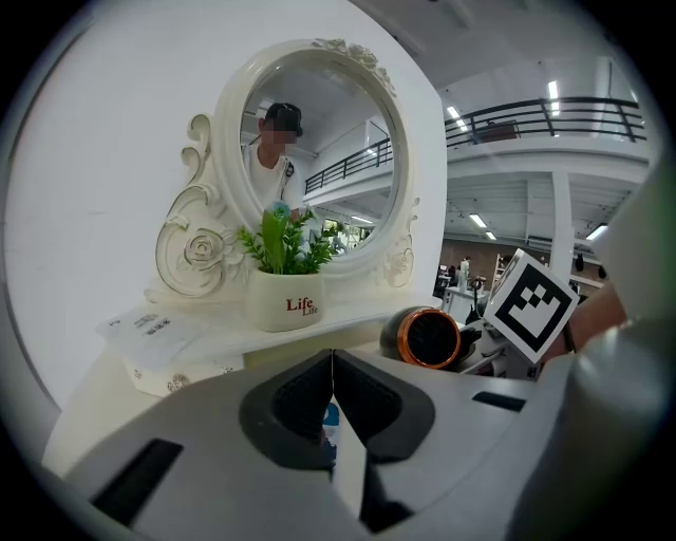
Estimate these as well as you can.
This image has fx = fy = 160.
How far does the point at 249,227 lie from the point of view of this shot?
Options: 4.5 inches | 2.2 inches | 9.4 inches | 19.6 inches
9.4 inches
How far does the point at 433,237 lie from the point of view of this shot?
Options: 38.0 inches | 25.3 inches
25.3 inches
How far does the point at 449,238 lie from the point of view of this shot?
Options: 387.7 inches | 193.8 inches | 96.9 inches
193.8 inches
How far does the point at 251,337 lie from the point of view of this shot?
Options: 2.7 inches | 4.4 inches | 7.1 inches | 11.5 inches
7.1 inches
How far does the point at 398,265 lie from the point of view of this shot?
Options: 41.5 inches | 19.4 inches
19.4 inches
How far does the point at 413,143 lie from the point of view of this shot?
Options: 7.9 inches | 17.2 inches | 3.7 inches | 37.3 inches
17.2 inches
